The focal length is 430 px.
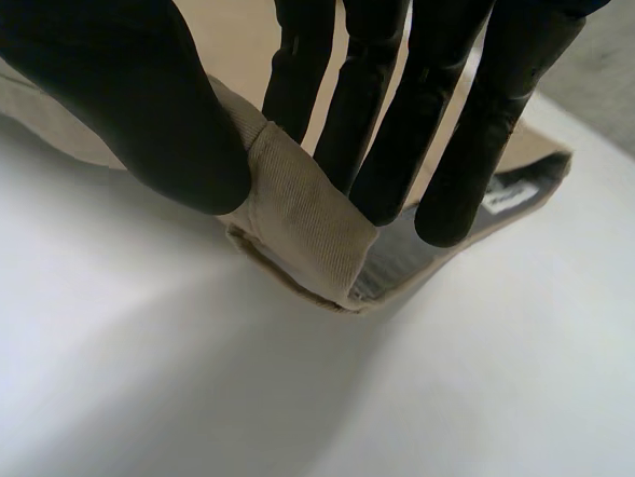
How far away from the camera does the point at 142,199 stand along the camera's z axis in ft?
0.68

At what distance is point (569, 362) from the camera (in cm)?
25.0

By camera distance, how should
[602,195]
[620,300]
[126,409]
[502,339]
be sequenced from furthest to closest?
[602,195]
[620,300]
[502,339]
[126,409]

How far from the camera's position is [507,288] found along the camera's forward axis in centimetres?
27.4

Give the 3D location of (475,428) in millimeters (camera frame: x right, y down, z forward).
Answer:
(72, 87, 194)

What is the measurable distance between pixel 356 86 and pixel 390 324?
12.6 cm

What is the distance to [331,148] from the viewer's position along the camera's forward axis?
0.467ft

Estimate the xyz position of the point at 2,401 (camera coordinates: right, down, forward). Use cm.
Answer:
(-10.5, 5.5, 14.0)

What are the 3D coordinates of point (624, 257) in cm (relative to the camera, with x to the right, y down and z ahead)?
(26.6, 1.6, 36.8)

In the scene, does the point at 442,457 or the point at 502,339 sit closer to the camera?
the point at 442,457

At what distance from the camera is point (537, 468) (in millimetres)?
193

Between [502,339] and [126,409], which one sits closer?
[126,409]

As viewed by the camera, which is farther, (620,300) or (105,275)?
(620,300)

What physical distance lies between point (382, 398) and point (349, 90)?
0.424 feet

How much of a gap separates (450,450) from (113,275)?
16.2cm

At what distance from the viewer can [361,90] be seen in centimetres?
13.6

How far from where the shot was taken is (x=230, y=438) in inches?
6.11

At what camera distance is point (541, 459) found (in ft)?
0.65

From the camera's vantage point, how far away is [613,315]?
11.80 inches

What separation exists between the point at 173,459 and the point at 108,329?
0.06 meters

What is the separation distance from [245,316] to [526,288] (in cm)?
19.4

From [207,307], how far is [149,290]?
25mm

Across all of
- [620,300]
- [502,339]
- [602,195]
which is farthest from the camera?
[602,195]
